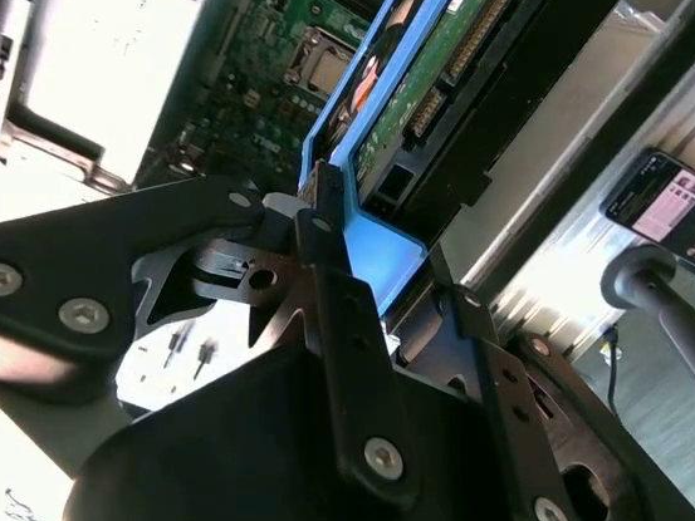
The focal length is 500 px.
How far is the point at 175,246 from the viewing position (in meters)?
0.090

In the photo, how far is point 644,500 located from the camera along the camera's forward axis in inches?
3.44

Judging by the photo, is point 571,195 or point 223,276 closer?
point 223,276

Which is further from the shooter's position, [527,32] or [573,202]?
[573,202]

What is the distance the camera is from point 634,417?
191.2 centimetres

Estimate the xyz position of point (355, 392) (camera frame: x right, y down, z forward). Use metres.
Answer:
(0.001, 0.019, 0.072)

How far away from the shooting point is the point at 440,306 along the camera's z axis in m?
0.126

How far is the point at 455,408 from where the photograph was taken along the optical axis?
90 mm

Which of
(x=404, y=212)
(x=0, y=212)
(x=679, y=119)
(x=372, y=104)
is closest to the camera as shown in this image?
(x=404, y=212)

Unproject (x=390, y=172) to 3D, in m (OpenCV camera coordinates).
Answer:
(0.011, -0.023, 0.133)

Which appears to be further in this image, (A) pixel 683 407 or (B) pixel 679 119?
(A) pixel 683 407

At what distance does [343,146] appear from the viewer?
0.166m

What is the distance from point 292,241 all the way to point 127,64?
0.236 meters

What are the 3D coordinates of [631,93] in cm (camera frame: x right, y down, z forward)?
(16.6, -9.8, 29.0)

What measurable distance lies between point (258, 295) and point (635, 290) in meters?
0.545

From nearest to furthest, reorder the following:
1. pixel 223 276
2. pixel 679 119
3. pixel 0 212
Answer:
pixel 223 276
pixel 0 212
pixel 679 119

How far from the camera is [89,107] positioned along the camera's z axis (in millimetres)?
295

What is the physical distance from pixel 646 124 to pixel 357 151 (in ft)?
1.404

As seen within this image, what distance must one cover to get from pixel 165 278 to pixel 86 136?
0.848 feet

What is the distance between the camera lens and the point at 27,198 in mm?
313

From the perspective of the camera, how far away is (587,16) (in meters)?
0.110

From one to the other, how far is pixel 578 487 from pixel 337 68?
1.263 feet

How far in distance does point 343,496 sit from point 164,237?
5.3 cm
